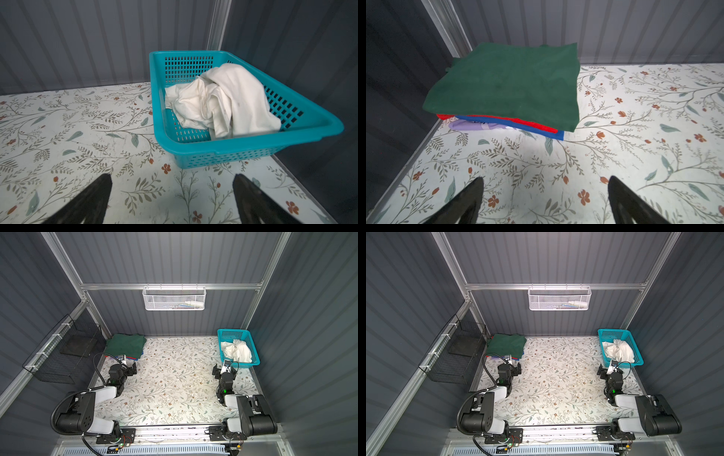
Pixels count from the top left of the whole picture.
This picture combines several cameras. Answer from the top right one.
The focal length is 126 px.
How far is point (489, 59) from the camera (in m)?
0.289
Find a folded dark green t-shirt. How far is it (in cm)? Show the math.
Position in the image: (505, 85)
Edge pixels: (431, 88), (576, 91)
Size in pixels = √((576 - 431)² + (91 - 88)²) = 145 px
Physical size ≈ 27.4 cm
Depth = focal length · physical size / size in pixels = 126 · 27.4 / 145 = 23.8 cm
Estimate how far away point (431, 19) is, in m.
0.321
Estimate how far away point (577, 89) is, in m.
0.323
